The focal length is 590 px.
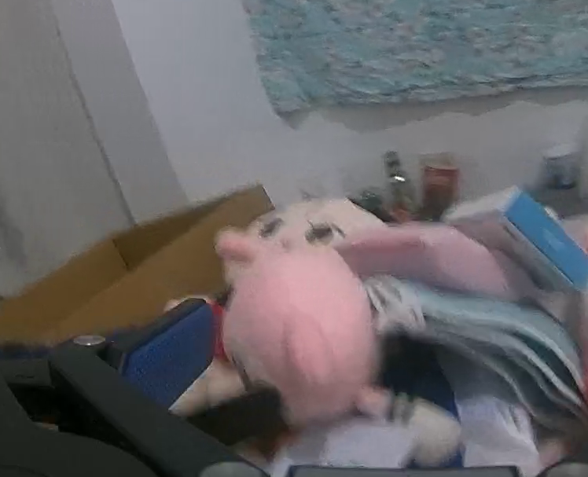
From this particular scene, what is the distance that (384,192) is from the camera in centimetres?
198.3

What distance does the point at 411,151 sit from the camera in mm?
1932

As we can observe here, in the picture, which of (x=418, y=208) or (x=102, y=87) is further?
(x=418, y=208)

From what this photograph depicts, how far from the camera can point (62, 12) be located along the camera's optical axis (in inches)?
65.06

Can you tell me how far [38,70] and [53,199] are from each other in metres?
0.399

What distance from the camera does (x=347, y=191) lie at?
2.024 meters

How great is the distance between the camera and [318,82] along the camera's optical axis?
1.955 m

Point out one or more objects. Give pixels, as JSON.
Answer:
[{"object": "blue box", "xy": [548, 237]}, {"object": "pink doll", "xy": [308, 324]}]

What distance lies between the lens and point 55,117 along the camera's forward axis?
5.669 ft

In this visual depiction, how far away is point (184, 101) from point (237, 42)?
0.351 meters

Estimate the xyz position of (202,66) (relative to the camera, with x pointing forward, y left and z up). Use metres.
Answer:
(1.801, 0.301, 0.533)

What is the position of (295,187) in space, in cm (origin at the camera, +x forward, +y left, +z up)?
(209.6, -0.3, 18.1)

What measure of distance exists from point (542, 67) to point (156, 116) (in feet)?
3.745

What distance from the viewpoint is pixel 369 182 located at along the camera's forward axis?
2.036 metres

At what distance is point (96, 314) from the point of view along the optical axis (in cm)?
43.6

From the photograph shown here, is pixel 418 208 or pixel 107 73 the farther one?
pixel 418 208

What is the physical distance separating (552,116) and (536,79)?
5.01 inches
